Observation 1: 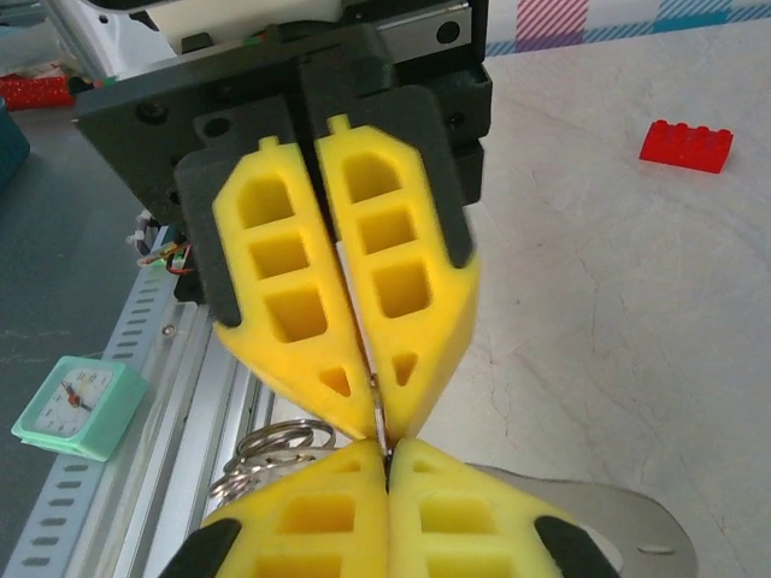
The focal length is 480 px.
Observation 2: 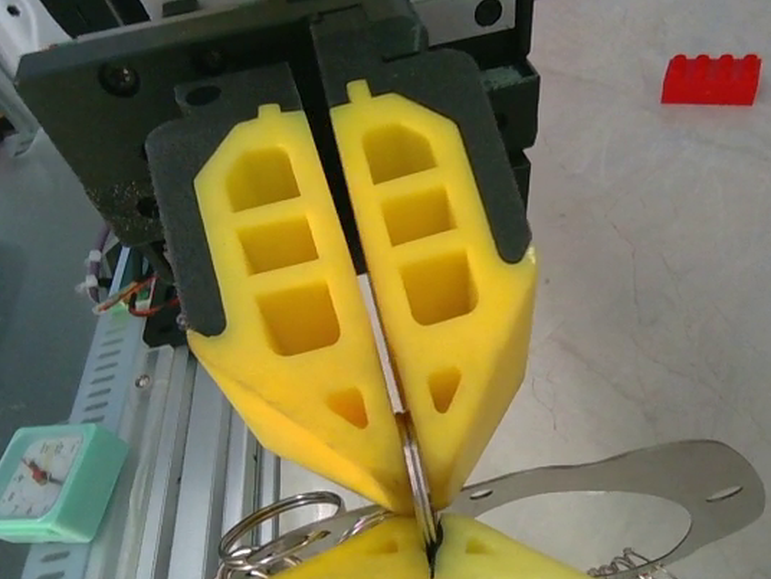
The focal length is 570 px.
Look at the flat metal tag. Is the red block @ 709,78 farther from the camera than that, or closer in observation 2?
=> Farther
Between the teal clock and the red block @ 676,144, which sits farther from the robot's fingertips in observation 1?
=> The red block
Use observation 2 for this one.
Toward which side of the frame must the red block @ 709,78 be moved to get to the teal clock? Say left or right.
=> Left
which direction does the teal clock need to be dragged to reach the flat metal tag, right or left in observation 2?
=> Right
